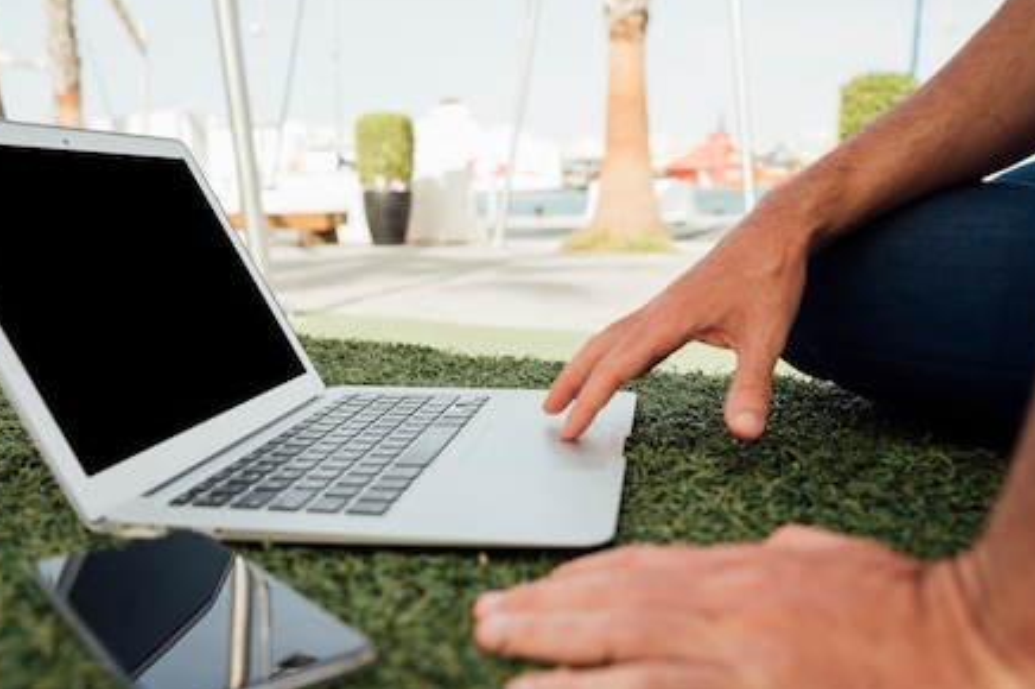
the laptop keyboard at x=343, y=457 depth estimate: 0.51 meters
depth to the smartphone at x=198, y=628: 0.36 meters
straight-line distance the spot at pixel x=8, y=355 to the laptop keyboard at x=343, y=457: 0.15 meters
